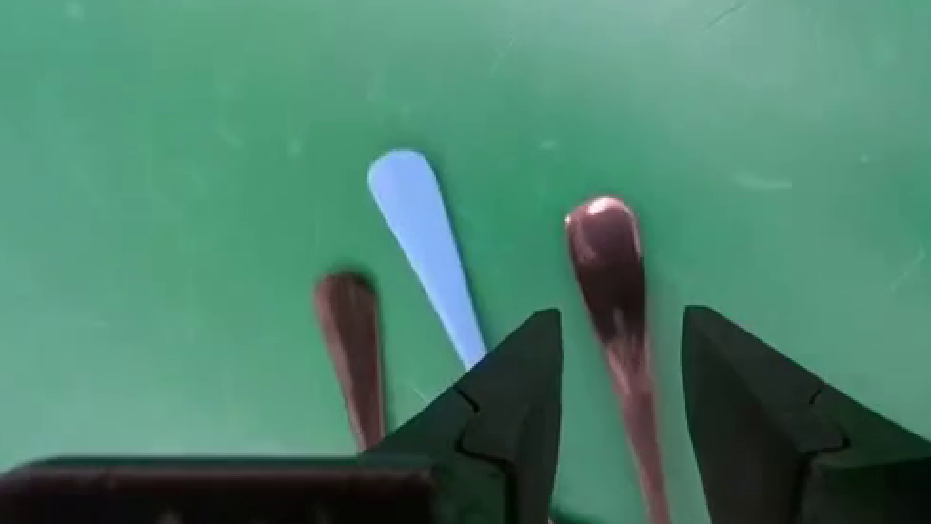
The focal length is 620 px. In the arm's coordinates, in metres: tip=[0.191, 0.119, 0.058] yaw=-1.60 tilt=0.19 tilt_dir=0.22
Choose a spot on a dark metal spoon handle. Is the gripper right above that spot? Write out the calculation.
Dark metal spoon handle: at (347, 317)
Spot straight below the gripper: (600, 250)
Offset right in the picture ≈ -0.075 m
Offset up in the picture ≈ -0.021 m
Picture right, in the arm's axes = (cos(yaw), sin(yaw)) = (cos(-1.60), sin(-1.60)) = (-0.029, -1.000)
Picture up, in the arm's axes = (-sin(yaw), cos(yaw)) = (1.000, -0.029)
Move = offset right × picture right + offset up × picture up = -0.075 × (-0.029, -1.000) + (-0.021) × (1.000, -0.029) = (-0.019, 0.076) m
New position = tip + move = (0.191, 0.119) + (-0.019, 0.076) = (0.172, 0.195) m
Distance to move = √((-0.019)² + 0.076²) = 0.078 m
Lined up (within 0.02 m)? 0.078 ≥ 0.02, so no
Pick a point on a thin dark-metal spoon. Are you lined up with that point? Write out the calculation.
Thin dark-metal spoon: at (600, 221)
Spot straight below the gripper: (600, 250)
Offset right in the picture ≈ 0.000 m
Offset up in the picture ≈ 0.009 m
Picture right, in the arm's axes = (cos(yaw), sin(yaw)) = (cos(-1.60), sin(-1.60)) = (-0.029, -1.000)
Picture up, in the arm's axes = (-sin(yaw), cos(yaw)) = (1.000, -0.029)
Move = offset right × picture right + offset up × picture up = 0.000 × (-0.029, -1.000) + 0.009 × (1.000, -0.029) = (0.009, 0.000) m
New position = tip + move = (0.191, 0.119) + (0.009, 0.000) = (0.200, 0.119) m
Distance to move = √(0.009² + 0.000²) = 0.009 m
Lined up (within 0.02 m)? 0.009 < 0.02, so yes
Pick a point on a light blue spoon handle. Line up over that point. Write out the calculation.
Light blue spoon handle: at (402, 181)
Spot straight below the gripper: (600, 250)
Offset right in the picture ≈ -0.058 m
Offset up in the picture ≈ 0.020 m
Picture right, in the arm's axes = (cos(yaw), sin(yaw)) = (cos(-1.60), sin(-1.60)) = (-0.029, -1.000)
Picture up, in the arm's axes = (-sin(yaw), cos(yaw)) = (1.000, -0.029)
Move = offset right × picture right + offset up × picture up = -0.058 × (-0.029, -1.000) + 0.020 × (1.000, -0.029) = (0.022, 0.057) m
New position = tip + move = (0.191, 0.119) + (0.022, 0.057) = (0.213, 0.176) m
Distance to move = √(0.022² + 0.057²) = 0.061 m
Lined up before the move (within 0.02 m)? 0.061 ≥ 0.02, so no
